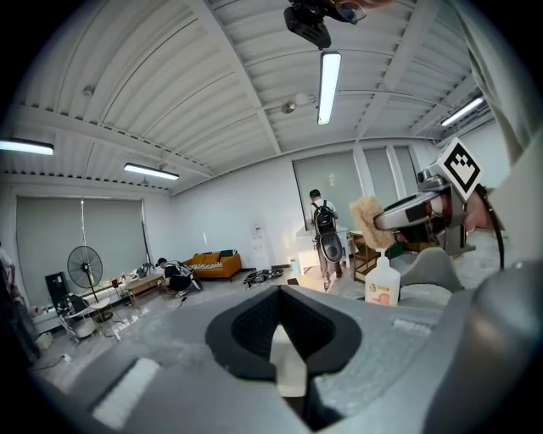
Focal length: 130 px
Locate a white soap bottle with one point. 383,284
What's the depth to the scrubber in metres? 0.18 m
